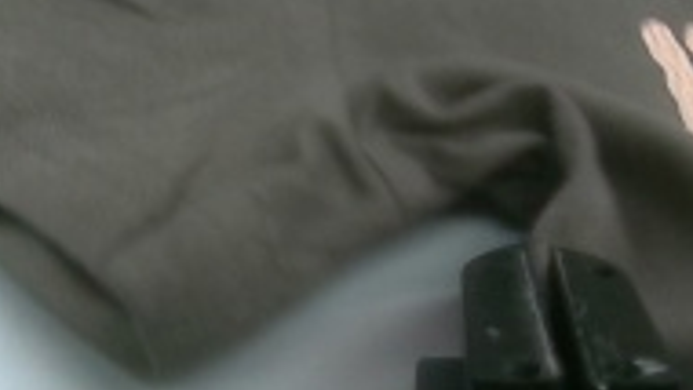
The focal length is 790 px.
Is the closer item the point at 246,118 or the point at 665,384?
the point at 665,384

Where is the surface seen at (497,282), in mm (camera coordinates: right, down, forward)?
(18, 10, 92)

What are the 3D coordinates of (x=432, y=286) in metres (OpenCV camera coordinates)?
(0.011, 0.012, 0.104)

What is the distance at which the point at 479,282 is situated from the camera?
9.3 centimetres

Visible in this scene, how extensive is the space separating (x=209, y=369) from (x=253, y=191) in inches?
1.02

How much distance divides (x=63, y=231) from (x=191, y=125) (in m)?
0.02

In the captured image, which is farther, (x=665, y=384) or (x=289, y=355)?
(x=289, y=355)

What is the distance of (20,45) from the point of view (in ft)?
0.40

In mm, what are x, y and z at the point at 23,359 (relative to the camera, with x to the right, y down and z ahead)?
(-42, 22, 108)

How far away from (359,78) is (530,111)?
0.03m

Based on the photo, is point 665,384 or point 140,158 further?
point 140,158

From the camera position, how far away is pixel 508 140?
0.394ft

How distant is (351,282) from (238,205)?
1.7 centimetres

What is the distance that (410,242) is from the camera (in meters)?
0.11

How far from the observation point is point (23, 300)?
0.11 m

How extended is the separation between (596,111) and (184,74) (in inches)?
2.47

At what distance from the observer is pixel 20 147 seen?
12.0 centimetres

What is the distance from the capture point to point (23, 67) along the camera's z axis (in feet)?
0.39

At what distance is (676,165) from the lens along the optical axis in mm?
114

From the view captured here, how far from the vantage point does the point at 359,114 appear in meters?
0.12
